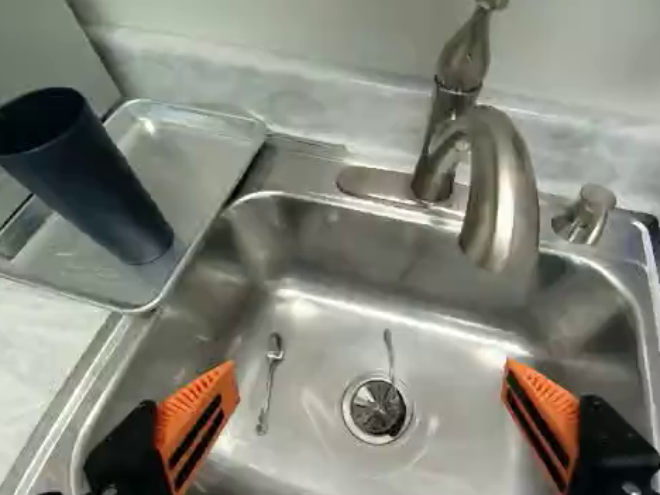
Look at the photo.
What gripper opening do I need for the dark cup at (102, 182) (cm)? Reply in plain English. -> About 8.3cm across.
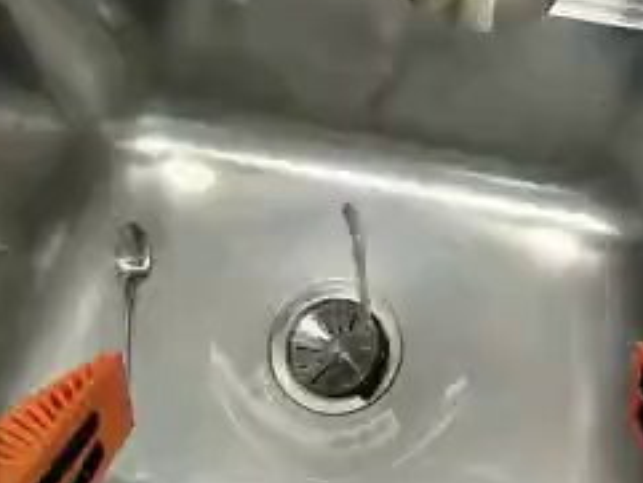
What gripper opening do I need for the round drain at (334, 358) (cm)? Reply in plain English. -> About 11.1cm across.
